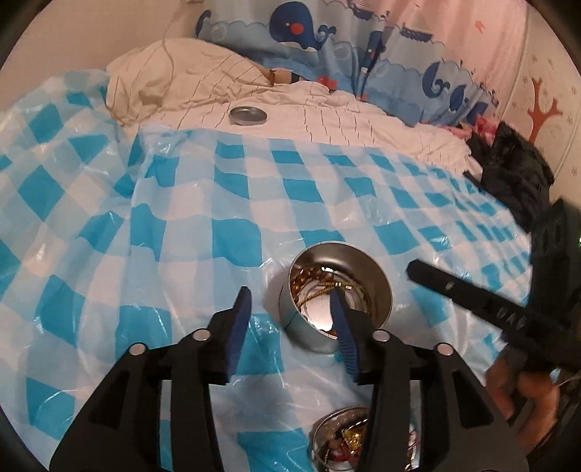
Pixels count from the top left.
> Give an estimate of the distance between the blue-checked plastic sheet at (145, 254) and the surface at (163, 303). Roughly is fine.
2 inches
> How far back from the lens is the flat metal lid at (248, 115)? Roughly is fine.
20 inches
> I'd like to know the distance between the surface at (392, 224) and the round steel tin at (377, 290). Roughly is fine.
6 inches
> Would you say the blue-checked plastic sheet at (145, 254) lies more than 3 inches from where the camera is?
Yes
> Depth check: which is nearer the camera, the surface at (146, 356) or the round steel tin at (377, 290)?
The surface at (146, 356)
